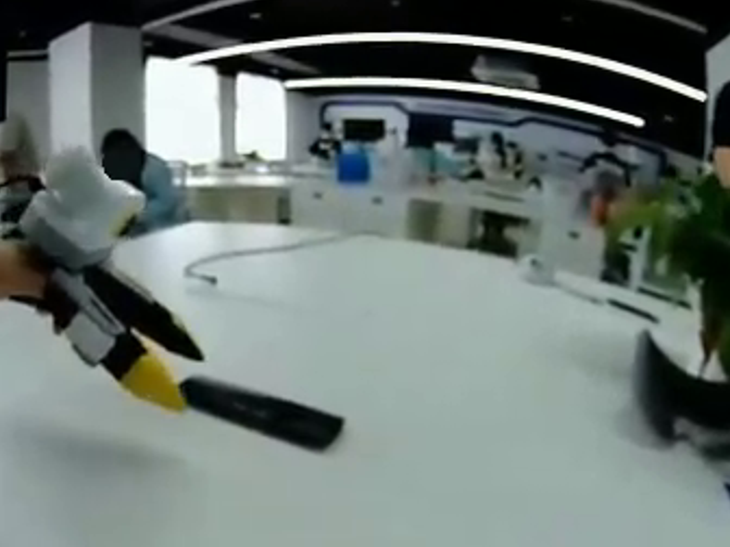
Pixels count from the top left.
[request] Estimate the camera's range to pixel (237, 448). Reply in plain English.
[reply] Pixel (237, 448) sits 0.31 m from the camera.
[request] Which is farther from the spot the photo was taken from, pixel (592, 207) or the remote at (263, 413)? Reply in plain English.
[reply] For pixel (592, 207) versus the remote at (263, 413), the deeper object is pixel (592, 207).
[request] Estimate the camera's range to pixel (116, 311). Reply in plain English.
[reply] Pixel (116, 311) is at a depth of 0.33 m.
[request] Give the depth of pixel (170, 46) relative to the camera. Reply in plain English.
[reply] The camera is separated from pixel (170, 46) by 4.87 m.
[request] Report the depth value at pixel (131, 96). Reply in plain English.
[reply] Pixel (131, 96) is at a depth of 3.94 m.
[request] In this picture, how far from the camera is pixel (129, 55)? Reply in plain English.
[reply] The z-distance from the camera to pixel (129, 55) is 3.79 m.
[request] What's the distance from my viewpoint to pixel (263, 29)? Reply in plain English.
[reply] The camera sees pixel (263, 29) at a depth of 4.87 m.
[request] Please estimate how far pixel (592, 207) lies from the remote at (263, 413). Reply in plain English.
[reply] The distance from pixel (592, 207) to the remote at (263, 413) is 2.82 m.
